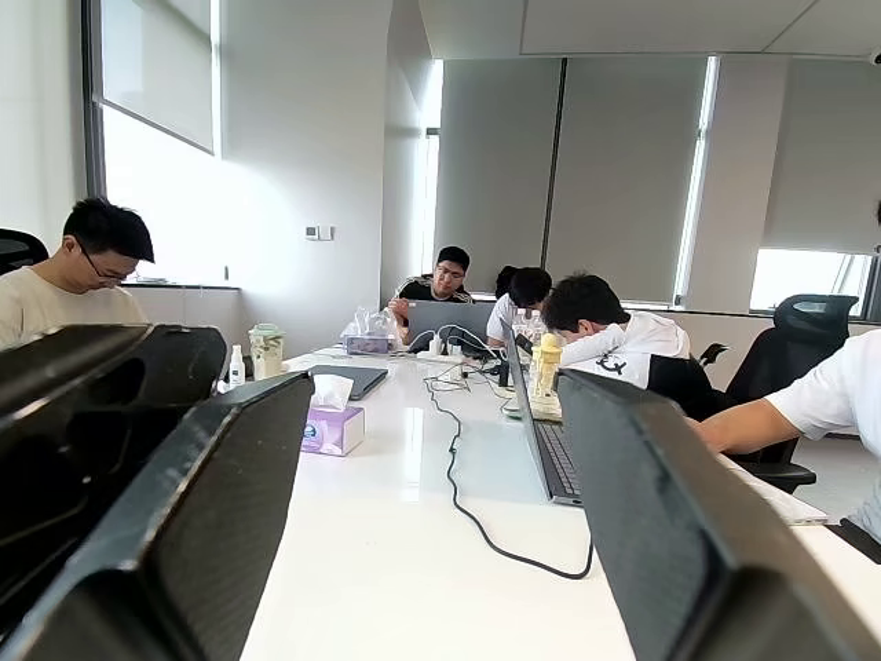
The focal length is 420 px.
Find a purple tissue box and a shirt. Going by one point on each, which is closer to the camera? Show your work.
Purple tissue box: pixel (332, 433), depth ≈ 68.2 cm
Shirt: pixel (35, 306), depth ≈ 101.4 cm
Depths: 68.2 < 101.4
Answer: purple tissue box
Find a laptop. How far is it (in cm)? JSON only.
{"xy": [552, 455], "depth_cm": 70.1}
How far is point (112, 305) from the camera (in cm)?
117.1
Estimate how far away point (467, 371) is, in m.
1.445
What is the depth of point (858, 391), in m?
0.804
